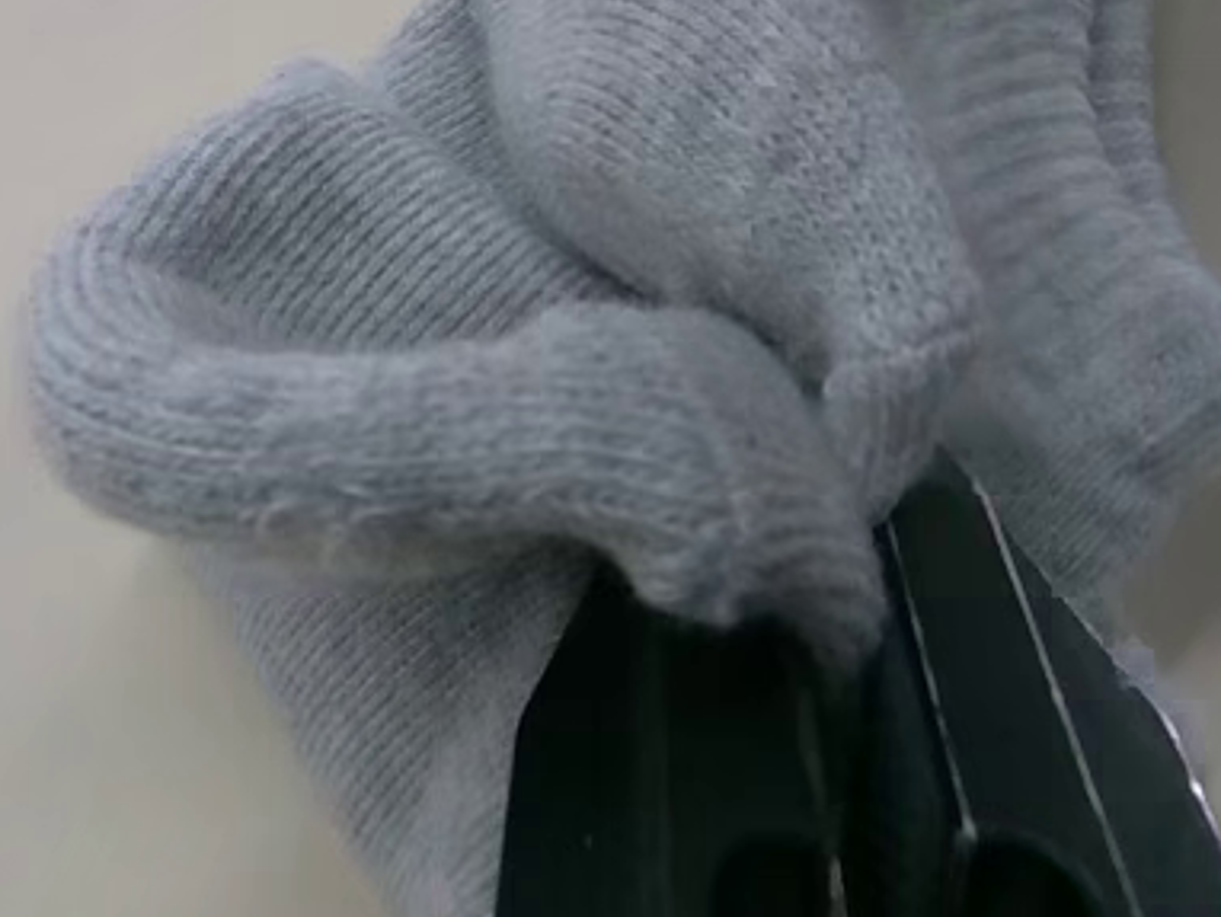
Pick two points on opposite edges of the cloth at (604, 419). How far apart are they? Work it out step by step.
True size: about 8.8 cm
Edges: (257, 656), (1147, 50)
Size in pixels = sqrt((1147 - 257)^2 + (656 - 50)^2) = 1077 px
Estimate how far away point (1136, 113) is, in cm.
10.2
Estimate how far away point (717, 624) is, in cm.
6.3
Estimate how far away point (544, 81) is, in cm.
9.1
